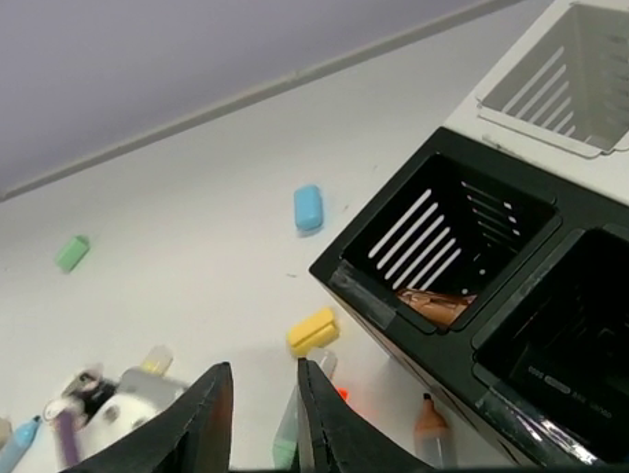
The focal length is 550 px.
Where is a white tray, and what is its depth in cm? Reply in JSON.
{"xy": [589, 73], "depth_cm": 30.9}
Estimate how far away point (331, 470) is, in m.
0.078
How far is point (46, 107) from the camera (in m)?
0.718
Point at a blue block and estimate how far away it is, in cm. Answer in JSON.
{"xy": [308, 206], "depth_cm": 47.4}
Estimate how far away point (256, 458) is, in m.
0.407
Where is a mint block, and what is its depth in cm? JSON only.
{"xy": [74, 253], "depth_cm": 64.6}
